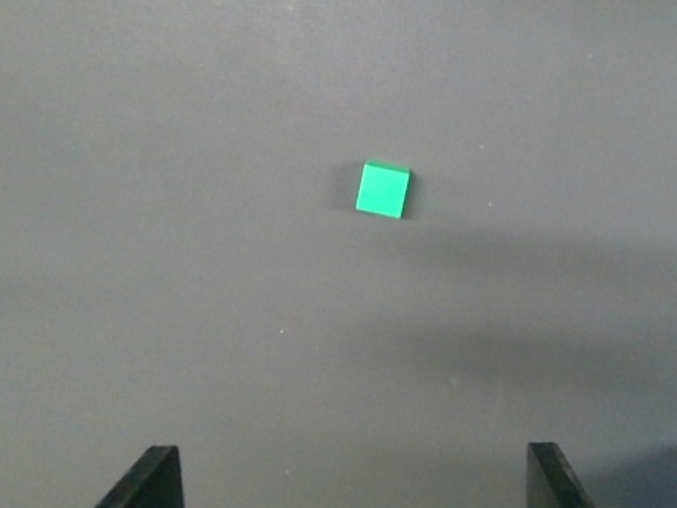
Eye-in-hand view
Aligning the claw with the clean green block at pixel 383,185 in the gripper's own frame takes 0 cm to the right and 9 cm up.
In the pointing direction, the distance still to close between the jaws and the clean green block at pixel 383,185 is 31 cm.
